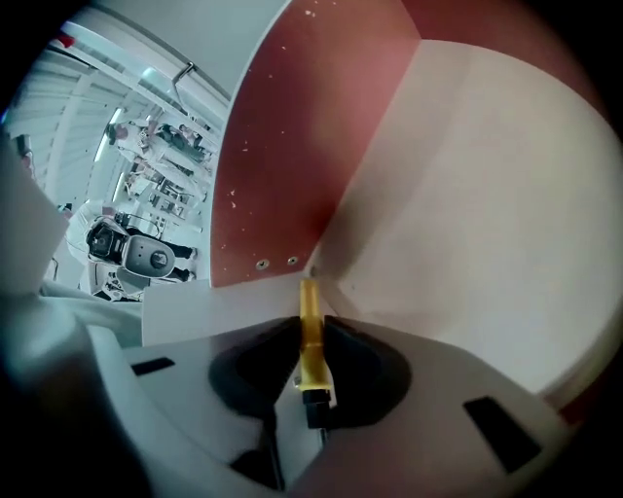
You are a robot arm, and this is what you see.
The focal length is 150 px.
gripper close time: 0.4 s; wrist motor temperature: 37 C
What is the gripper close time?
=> The gripper close time is 0.4 s.
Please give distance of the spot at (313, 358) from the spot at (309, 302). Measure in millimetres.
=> 43 millimetres.
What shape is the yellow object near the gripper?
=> It is long and narrow, like a thin rod.
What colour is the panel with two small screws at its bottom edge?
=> The panel is a dull red.
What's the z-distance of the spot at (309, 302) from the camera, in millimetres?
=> 110 millimetres.
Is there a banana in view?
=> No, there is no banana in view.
